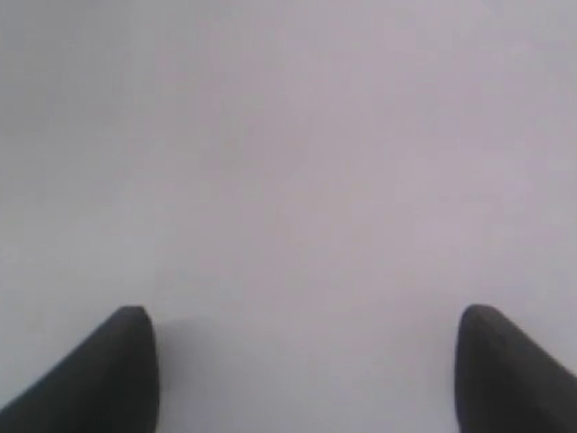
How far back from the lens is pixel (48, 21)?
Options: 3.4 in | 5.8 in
5.8 in
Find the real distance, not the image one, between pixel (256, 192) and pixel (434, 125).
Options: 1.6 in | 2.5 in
1.6 in
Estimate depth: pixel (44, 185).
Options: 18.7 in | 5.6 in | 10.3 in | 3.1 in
5.6 in
